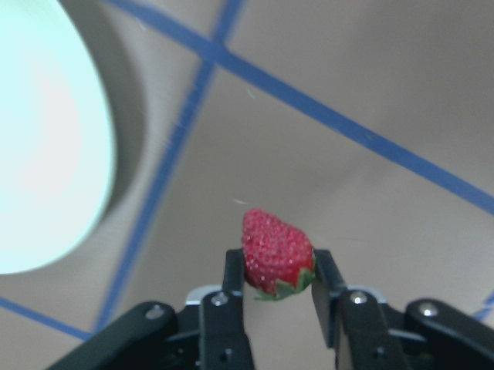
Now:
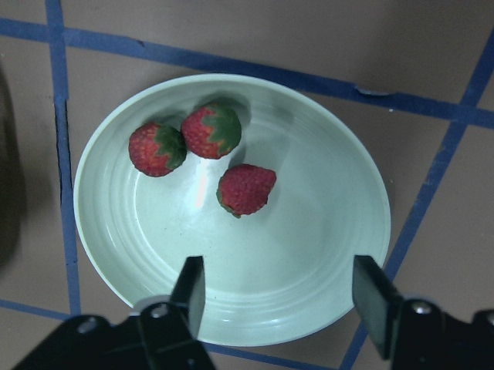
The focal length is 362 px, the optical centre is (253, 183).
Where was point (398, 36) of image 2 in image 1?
out of view
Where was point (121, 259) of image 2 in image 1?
out of view
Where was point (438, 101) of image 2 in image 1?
out of view
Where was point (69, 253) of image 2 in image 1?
out of view
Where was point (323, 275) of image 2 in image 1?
out of view
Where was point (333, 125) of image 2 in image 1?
out of view
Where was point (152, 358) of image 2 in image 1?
on the gripper
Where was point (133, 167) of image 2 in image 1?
out of view
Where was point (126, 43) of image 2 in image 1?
out of view
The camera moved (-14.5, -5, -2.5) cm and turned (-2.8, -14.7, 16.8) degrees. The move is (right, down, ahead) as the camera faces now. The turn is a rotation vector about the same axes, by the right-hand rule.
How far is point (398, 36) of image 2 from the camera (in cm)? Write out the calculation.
Match in image 1: out of view, so can't triangulate
Depth ≈ 18.8 cm
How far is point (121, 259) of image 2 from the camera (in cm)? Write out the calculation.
Match in image 1: out of view, so can't triangulate
Depth ≈ 25.4 cm
